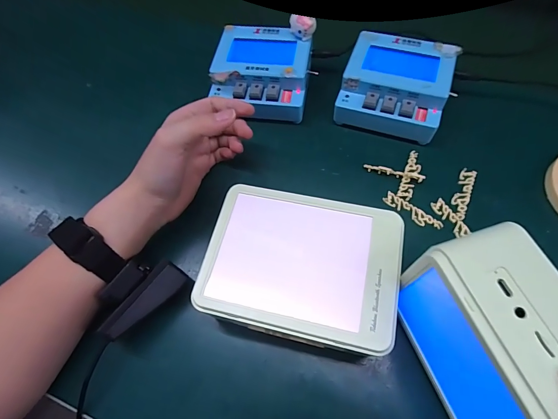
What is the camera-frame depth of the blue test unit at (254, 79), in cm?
35.4
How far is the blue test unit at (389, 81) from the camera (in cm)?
33.8
